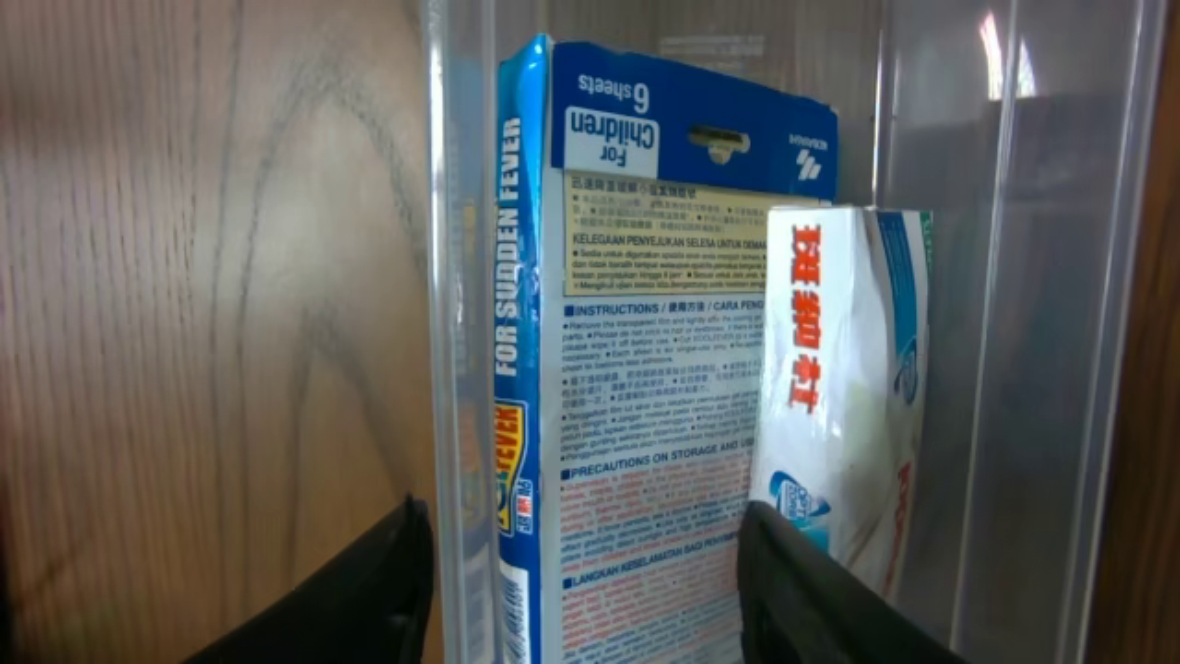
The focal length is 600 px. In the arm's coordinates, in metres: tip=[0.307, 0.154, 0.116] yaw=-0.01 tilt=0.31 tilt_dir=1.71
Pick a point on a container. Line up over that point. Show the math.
Container: at (989, 93)
Spot straight below the gripper: (595, 448)
Offset right in the image ~ 0.129 m
Offset up in the image ~ 0.101 m
Image right, in the arm's axes = (cos(yaw), sin(yaw)) = (cos(-0.01), sin(-0.01)) = (1.000, -0.010)
Image up, in the arm's axes = (-sin(yaw), cos(yaw)) = (0.010, 1.000)
Move = offset right * image right + offset up * image up = 0.129 * (1.000, -0.010) + 0.101 * (0.010, 1.000) = (0.130, 0.100) m
Goal = tip + move = (0.307, 0.154) + (0.130, 0.100) = (0.437, 0.254) m
Length of the move = sqrt(0.130**2 + 0.100**2) = 0.164 m
Lined up before the move (within 0.02 m)? 0.164 >= 0.02, so no
